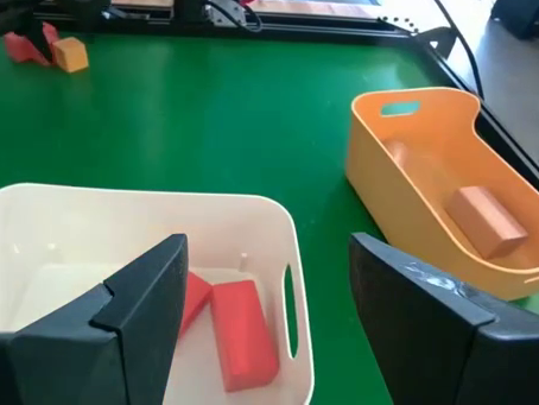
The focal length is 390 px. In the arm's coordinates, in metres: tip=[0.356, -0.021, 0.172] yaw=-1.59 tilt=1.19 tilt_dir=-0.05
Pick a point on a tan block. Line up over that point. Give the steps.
Tan block: at (486, 219)
Going straight down, the gripper lands: below the image
Offset right in the image ≈ 0.208 m
Offset up in the image ≈ 0.155 m
Image right, in the arm's axes = (cos(yaw), sin(yaw)) = (cos(-1.59), sin(-1.59)) = (-0.019, -1.000)
Image up, in the arm's axes = (-sin(yaw), cos(yaw)) = (1.000, -0.019)
Move = offset right · image right + offset up · image up = 0.208 · (-0.019, -1.000) + 0.155 · (1.000, -0.019) = (0.151, -0.211) m
Target = tip + move = (0.356, -0.021) + (0.151, -0.211) = (0.507, -0.232) m
Distance to move = √(0.151² + (-0.211)²) = 0.259 m
Lined up before the move (within 0.02 m)? 0.259 ≥ 0.02, so no
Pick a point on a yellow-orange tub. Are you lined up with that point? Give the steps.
Yellow-orange tub: at (432, 181)
Going straight down, the gripper lands: below the image
Offset right in the image ≈ 0.196 m
Offset up in the image ≈ 0.226 m
Image right, in the arm's axes = (cos(yaw), sin(yaw)) = (cos(-1.59), sin(-1.59)) = (-0.019, -1.000)
Image up, in the arm's axes = (-sin(yaw), cos(yaw)) = (1.000, -0.019)
Move = offset right · image right + offset up · image up = 0.196 · (-0.019, -1.000) + 0.226 · (1.000, -0.019) = (0.222, -0.200) m
Target = tip + move = (0.356, -0.021) + (0.222, -0.200) = (0.578, -0.221) m
Distance to move = √(0.222² + (-0.200)²) = 0.299 m
Lined up (within 0.02 m)? 0.299 ≥ 0.02, so no
